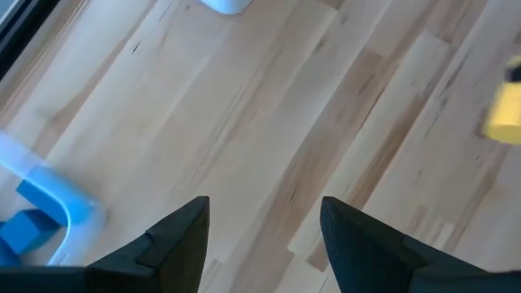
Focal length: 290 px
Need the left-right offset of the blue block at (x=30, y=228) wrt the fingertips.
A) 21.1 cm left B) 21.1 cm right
A)
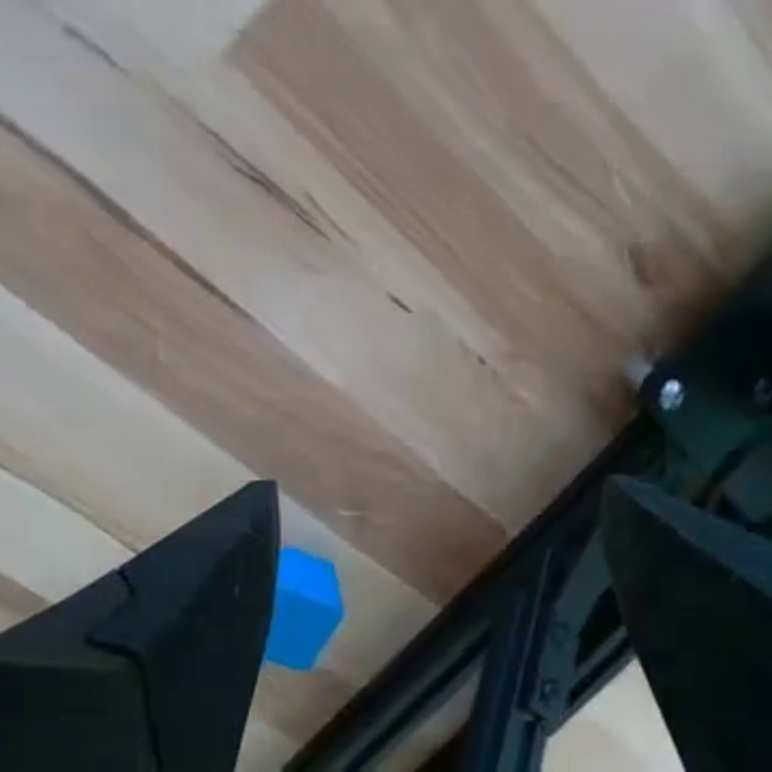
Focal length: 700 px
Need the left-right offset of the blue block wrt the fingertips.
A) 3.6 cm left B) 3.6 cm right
A)
